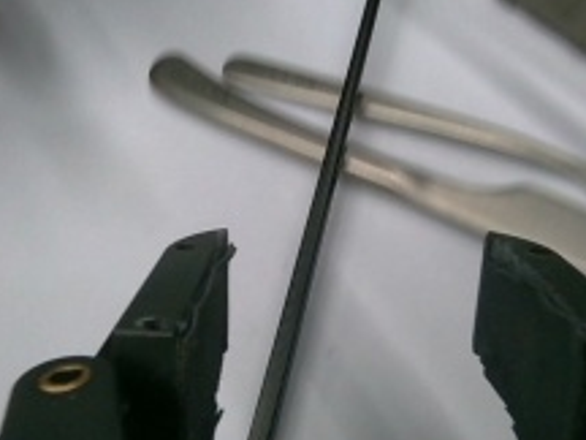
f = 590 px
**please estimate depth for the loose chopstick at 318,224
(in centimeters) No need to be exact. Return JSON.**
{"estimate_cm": 18}

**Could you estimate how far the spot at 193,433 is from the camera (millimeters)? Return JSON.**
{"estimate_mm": 74}

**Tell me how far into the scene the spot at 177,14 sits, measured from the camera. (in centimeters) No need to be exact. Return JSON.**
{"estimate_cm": 24}

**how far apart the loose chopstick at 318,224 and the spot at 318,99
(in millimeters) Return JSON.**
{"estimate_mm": 50}

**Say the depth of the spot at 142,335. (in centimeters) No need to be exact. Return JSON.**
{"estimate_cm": 7}

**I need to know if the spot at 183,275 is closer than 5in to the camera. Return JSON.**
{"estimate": true}

